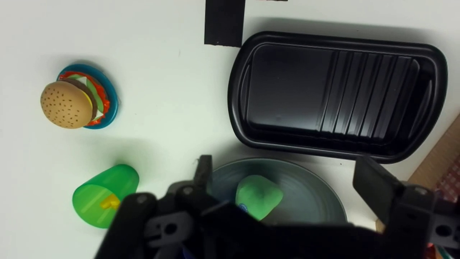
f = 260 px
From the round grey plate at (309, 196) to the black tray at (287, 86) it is 7 inches.
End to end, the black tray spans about 10 inches.
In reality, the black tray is 6 inches wide.
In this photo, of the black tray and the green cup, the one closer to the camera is the black tray.
